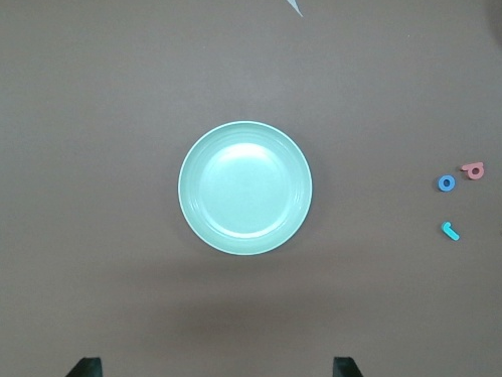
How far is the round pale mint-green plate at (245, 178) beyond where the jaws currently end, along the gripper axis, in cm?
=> 44
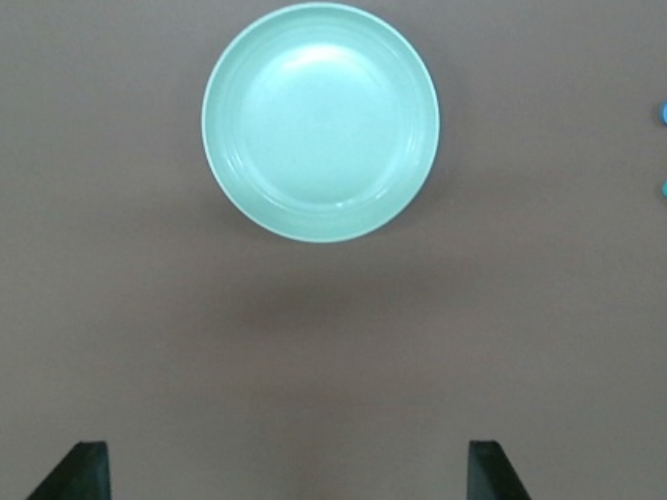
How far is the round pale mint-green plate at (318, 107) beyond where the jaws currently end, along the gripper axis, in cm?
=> 37
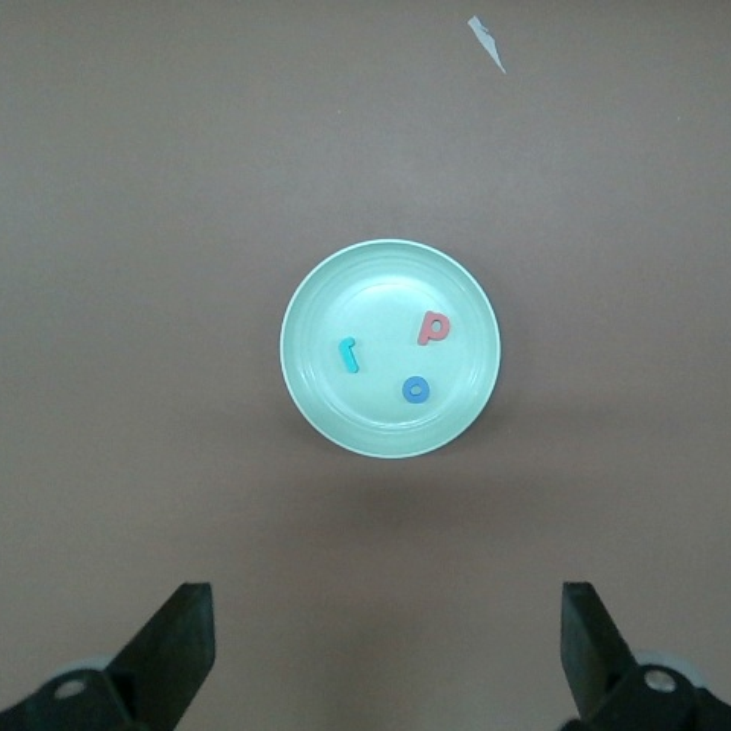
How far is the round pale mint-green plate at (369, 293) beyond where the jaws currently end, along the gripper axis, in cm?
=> 39
